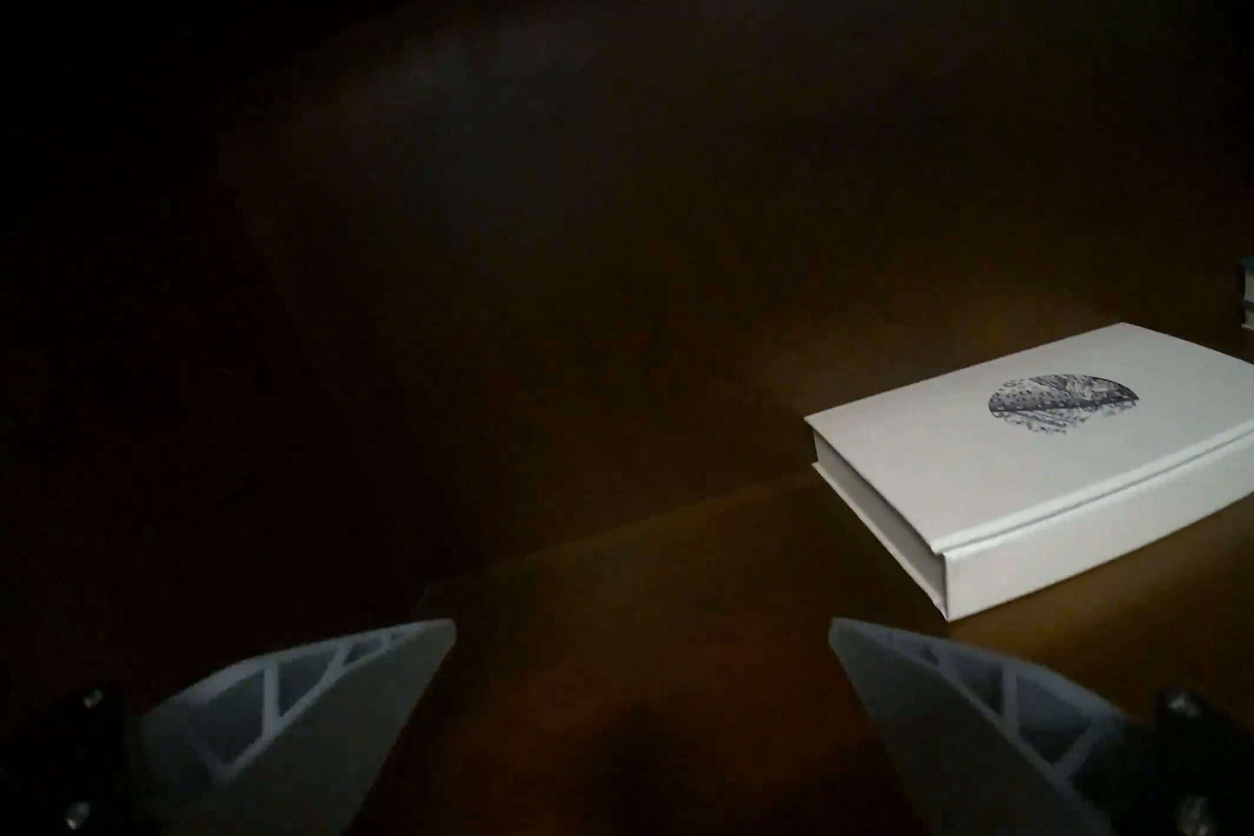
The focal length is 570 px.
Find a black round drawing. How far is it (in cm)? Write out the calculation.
Location: (1050, 404)
Endpoints: (988, 403), (1136, 403)
Apparent size = 1136 - 988 = 148 px
Real size ≈ 7.2 cm
Distance = focal length * real size / apparent size = 570 * 7.2 / 148 = 27.7 cm
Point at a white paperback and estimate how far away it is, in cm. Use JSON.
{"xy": [1003, 477], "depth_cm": 22.8}
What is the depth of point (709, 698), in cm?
22.0
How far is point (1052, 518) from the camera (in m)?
0.199
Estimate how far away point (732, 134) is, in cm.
28.3
